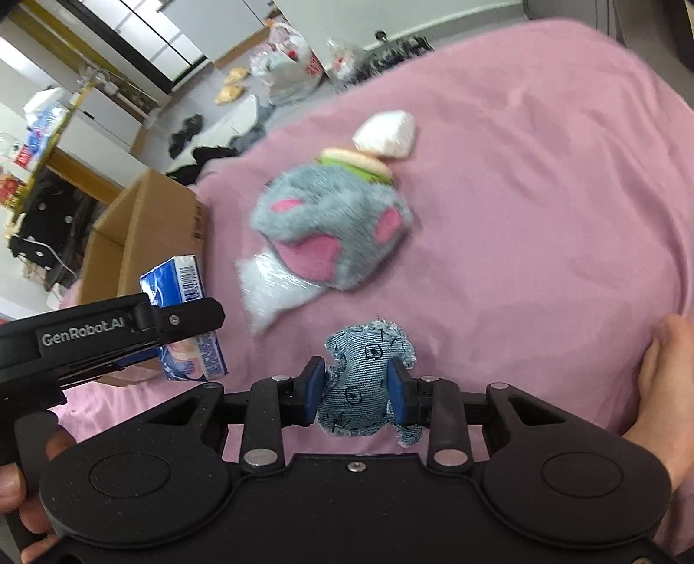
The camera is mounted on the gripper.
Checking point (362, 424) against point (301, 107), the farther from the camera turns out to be point (301, 107).
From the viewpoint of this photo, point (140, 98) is 208.4 cm away.
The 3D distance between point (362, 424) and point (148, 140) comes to 282.4 cm.
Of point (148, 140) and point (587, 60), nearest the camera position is point (587, 60).
